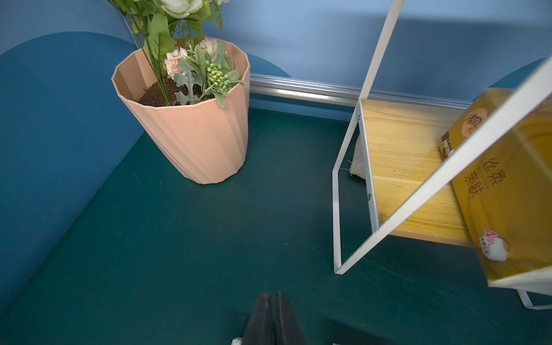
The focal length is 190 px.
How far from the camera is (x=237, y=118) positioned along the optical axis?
11.68 inches

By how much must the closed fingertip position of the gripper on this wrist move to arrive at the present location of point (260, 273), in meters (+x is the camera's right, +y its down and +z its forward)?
(-0.020, 0.081, 0.202)

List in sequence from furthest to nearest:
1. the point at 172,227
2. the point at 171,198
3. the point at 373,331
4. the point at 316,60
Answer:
the point at 316,60 > the point at 171,198 > the point at 172,227 > the point at 373,331

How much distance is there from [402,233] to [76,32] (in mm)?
543

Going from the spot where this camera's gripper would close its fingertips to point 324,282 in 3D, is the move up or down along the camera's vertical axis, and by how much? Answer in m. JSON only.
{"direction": "down", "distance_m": 0.091}

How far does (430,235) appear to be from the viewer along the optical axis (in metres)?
0.171

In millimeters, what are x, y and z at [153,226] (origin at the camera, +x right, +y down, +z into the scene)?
(-207, 72, 333)

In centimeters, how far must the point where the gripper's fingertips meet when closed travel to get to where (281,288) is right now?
21.6

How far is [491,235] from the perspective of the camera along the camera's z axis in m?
0.149

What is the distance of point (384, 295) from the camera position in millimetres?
284

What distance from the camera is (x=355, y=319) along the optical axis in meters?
0.269

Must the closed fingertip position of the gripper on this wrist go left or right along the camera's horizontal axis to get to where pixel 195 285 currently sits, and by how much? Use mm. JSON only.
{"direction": "left", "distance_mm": 115}

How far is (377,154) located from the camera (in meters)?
0.212

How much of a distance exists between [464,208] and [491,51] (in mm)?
390

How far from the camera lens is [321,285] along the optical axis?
0.290m

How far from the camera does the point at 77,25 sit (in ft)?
1.053

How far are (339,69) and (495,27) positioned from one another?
26.0 cm

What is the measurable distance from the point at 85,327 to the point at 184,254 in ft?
0.473

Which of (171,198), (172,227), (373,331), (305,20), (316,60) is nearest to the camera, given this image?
(373,331)

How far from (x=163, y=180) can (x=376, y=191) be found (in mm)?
373

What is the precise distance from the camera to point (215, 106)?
0.252 meters

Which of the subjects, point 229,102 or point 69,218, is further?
point 69,218

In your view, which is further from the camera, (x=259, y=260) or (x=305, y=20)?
(x=305, y=20)

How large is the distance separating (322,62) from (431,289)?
0.443m

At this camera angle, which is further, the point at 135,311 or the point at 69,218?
the point at 69,218

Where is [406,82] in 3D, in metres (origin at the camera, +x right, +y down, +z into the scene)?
(0.296, -0.207, 0.428)

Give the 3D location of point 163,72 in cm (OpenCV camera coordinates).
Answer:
(-16.2, -15.2, 28.5)
